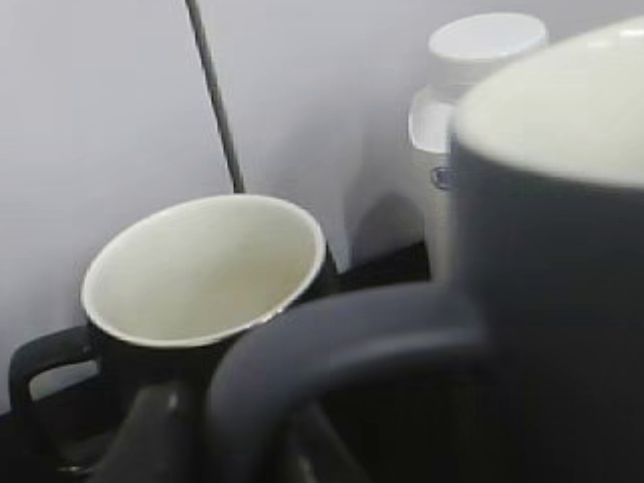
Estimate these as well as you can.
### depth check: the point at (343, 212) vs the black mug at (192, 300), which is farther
the point at (343, 212)

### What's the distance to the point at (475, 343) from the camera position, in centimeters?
9.6 cm

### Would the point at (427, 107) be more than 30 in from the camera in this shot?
no

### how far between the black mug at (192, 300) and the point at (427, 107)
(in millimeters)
107 mm

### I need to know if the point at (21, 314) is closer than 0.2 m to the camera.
no

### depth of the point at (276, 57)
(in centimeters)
39.0 cm

